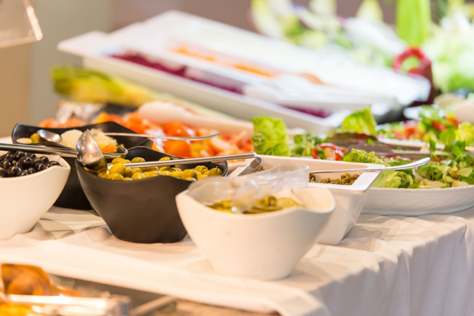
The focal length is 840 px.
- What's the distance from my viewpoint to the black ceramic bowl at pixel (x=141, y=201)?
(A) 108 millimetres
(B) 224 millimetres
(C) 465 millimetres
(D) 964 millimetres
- (D)
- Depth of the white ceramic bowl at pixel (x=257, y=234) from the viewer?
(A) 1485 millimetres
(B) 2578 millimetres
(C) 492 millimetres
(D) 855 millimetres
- (D)
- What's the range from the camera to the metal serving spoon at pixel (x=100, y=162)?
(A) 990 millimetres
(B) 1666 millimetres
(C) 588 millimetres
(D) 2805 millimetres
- (A)
